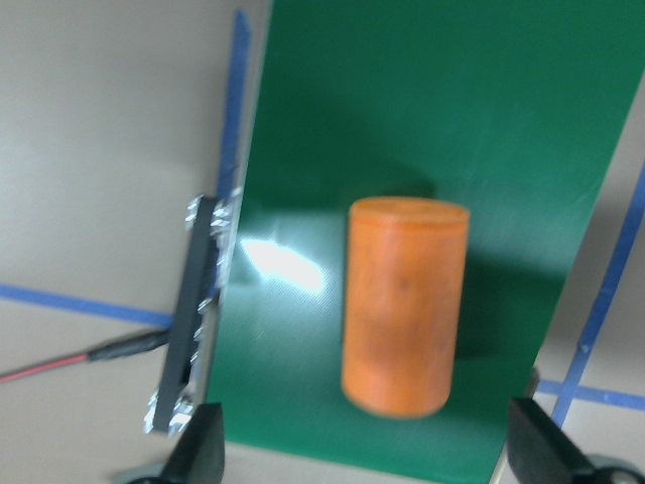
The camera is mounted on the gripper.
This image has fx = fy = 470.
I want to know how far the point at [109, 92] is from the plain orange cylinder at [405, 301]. 20.4 cm
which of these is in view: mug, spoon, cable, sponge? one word cable
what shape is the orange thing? a cylinder
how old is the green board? Can't tell its age from the photo.
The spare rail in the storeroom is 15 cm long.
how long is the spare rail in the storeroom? The spare rail is 15 cm long.
